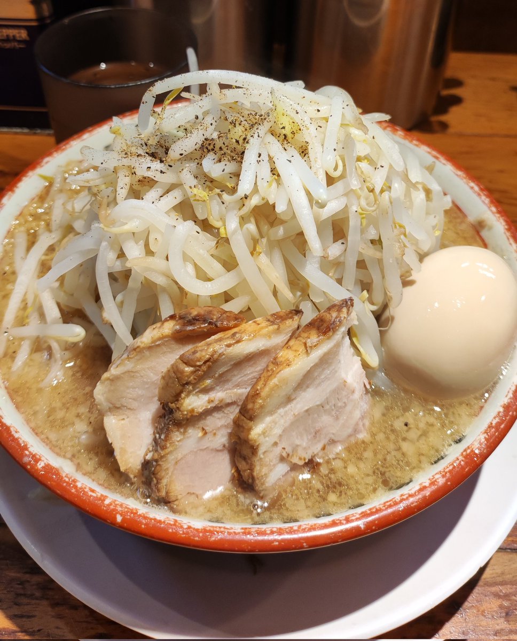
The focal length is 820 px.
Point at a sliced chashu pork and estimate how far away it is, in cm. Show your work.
Location: (303, 401)
Edges: (251, 484), (351, 298)
Size in pixels = sqrt((351 - 251)**2 + (484 - 298)**2) = 211 px
Real size ~ 7.3 cm
Depth = focal length * real size / size in pixels = 820 * 7.3 / 211 = 28.4 cm
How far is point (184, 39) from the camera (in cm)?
42.0
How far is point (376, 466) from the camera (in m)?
0.29
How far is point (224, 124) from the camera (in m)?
0.31
